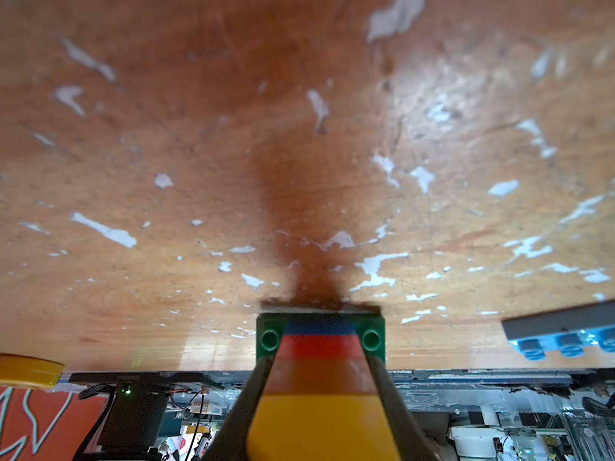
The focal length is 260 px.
**Question:** Which of these two is further from the camera: point (331, 195), the green plate at (269, 339)?
**Answer:** The green plate at (269, 339) lies farther out.

**Question:** Is point (565, 349) more remote from the camera than point (497, 194)? Return a boolean.
**Answer:** True

**Question:** Straight-line distance, point (480, 374) to the green plate at (269, 339)? [cm] Round it.
**Answer:** Roughly 25 cm.

**Question:** Tell me which of point (278, 214) and point (436, 373) is more distant from the lens.
**Answer:** Point (436, 373) sits farther back.

**Question:** If I drew a straight line from point (436, 373) to point (497, 194), how long would it be? [cm] Round it.
**Answer:** Estimated: 26 cm.

